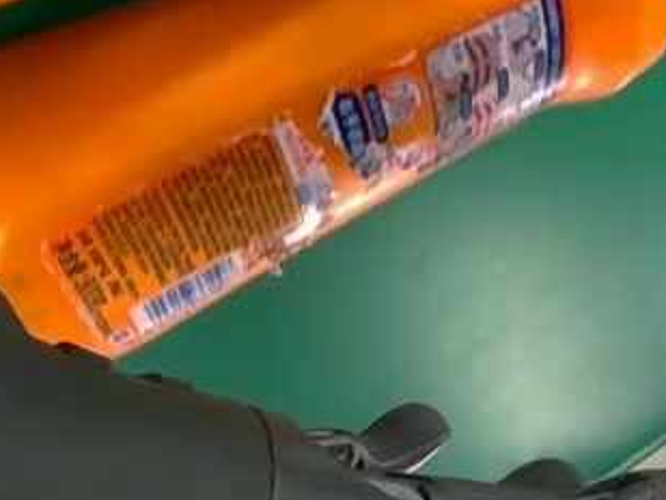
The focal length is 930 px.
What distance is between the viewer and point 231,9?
0.253 metres

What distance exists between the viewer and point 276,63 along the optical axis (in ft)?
0.824

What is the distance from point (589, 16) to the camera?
28.3 cm

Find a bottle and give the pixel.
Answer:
(337, 110)

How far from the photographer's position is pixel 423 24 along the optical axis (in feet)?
0.866
